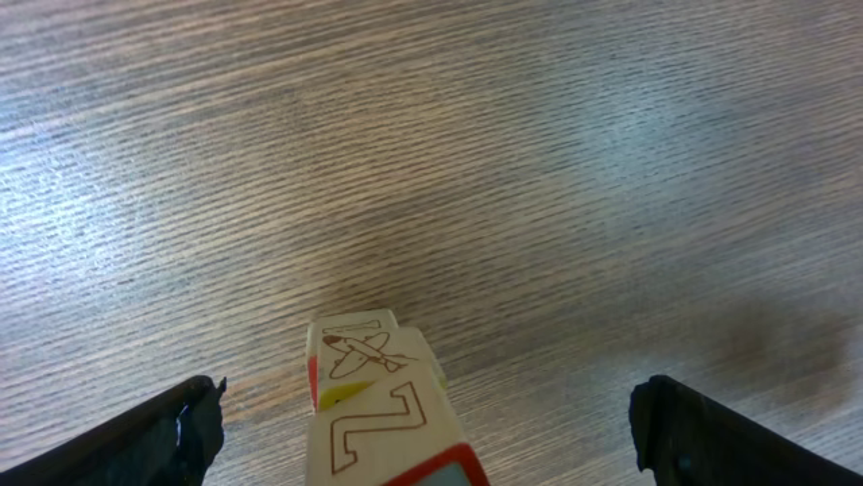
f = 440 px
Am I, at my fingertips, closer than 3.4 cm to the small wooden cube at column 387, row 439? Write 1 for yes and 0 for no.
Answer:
1
